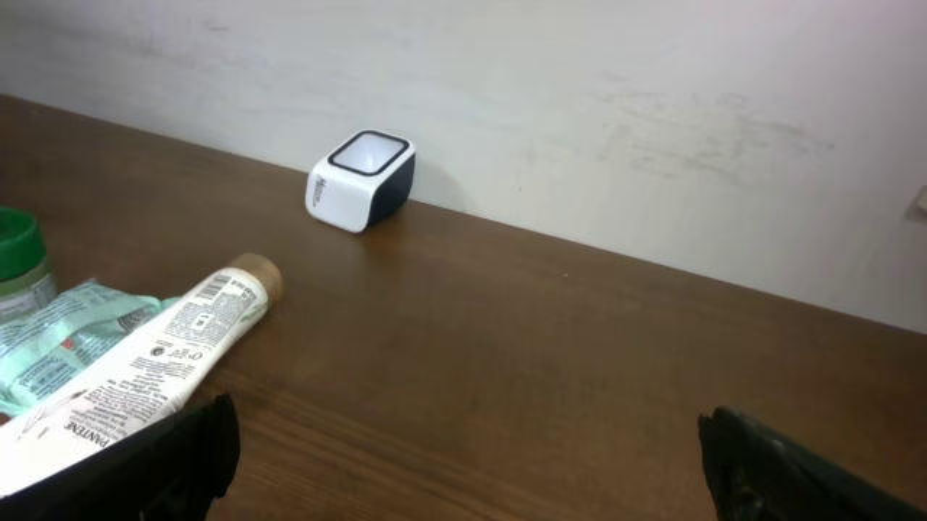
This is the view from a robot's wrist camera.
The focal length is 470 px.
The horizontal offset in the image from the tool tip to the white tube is 18.5 centimeters to the left.
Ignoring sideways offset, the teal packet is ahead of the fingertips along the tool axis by 15.2 centimeters.
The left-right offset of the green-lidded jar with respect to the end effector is 26.1 centimeters to the left.
